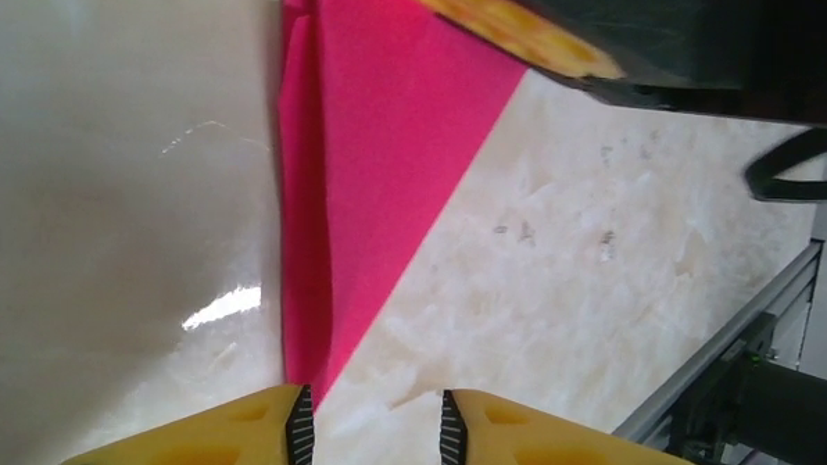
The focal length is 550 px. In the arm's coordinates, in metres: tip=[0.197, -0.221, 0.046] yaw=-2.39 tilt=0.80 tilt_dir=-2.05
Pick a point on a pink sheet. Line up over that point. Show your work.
Pink sheet: at (393, 97)
Going straight down, the gripper lands at: (264, 345)
Offset right in the picture ≈ 0.035 m
Offset up in the picture ≈ 0.052 m
Picture right, in the arm's axes = (cos(yaw), sin(yaw)) = (cos(-2.39), sin(-2.39)) = (-0.731, -0.683)
Picture up, in the arm's axes = (-sin(yaw), cos(yaw)) = (0.683, -0.731)
Move = offset right * picture right + offset up * picture up = 0.035 * (-0.731, -0.683) + 0.052 * (0.683, -0.731) = (0.010, -0.062) m
New position = tip + move = (0.197, -0.221) + (0.010, -0.062) = (0.207, -0.283) m
Length of the move = sqrt(0.010^2 + (-0.062)^2) = 0.063 m
Lined up before the move (within 0.02 m)? 0.063 >= 0.02, so no
